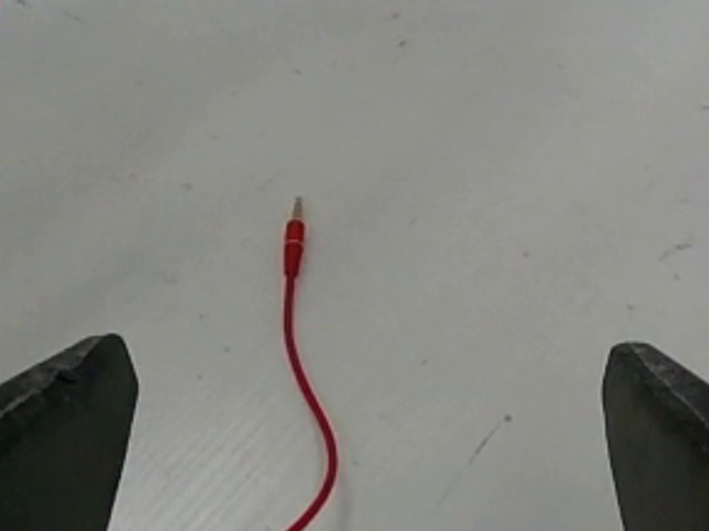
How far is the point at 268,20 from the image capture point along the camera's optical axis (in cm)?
46.0

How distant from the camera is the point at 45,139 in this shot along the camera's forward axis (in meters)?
0.41

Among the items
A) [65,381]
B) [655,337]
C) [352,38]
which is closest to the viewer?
[65,381]

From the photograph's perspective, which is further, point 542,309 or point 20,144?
point 20,144

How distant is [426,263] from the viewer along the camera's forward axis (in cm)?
36.3

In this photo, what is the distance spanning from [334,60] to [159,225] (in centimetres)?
12.1

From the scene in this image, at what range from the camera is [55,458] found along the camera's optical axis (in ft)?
0.40

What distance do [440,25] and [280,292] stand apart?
0.576 ft

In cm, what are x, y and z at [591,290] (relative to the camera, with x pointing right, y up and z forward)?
(8.8, -0.9, 35.4)

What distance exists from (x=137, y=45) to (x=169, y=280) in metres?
0.14

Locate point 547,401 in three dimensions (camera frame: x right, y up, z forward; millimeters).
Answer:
(65, -45, 324)

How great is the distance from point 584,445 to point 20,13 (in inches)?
12.96

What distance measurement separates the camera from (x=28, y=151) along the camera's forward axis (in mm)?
403

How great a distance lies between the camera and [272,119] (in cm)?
41.5

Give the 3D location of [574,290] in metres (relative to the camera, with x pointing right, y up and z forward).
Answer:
(0.081, -0.009, 0.354)

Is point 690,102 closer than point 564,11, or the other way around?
point 690,102

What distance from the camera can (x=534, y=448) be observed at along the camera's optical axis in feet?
1.02

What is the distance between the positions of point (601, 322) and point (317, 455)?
0.371 feet

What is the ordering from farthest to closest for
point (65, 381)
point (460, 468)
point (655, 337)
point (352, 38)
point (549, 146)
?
point (352, 38) → point (549, 146) → point (655, 337) → point (460, 468) → point (65, 381)

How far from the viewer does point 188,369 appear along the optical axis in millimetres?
333

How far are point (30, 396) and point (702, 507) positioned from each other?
7.8 cm

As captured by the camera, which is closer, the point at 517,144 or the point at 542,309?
the point at 542,309

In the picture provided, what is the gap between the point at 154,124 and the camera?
41.4cm
